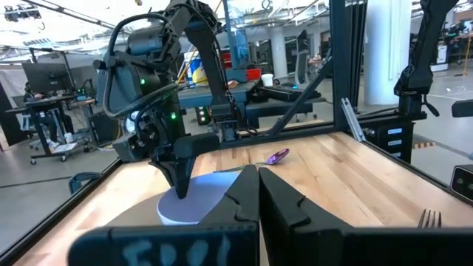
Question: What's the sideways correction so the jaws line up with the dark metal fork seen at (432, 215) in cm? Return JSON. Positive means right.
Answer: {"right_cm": 26.7}

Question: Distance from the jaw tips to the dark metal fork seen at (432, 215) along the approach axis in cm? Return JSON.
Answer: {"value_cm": 18.4}

